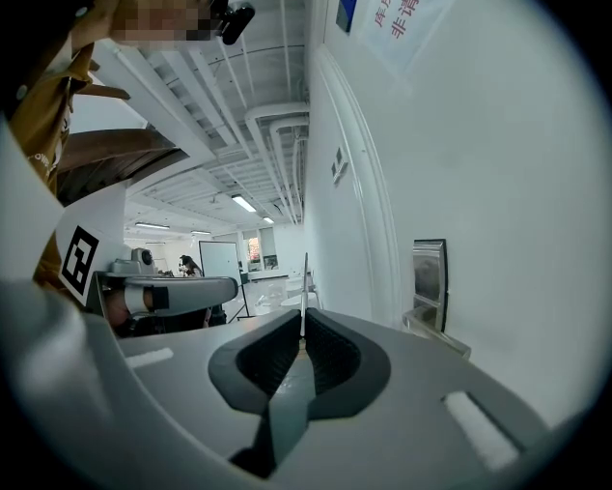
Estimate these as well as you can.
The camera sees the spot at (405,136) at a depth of 20 centimetres.
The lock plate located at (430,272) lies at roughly 20 centimetres from the camera.
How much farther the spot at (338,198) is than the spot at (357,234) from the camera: 17 centimetres.
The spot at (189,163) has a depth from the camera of 131 centimetres.
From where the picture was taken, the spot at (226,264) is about 225 centimetres away.
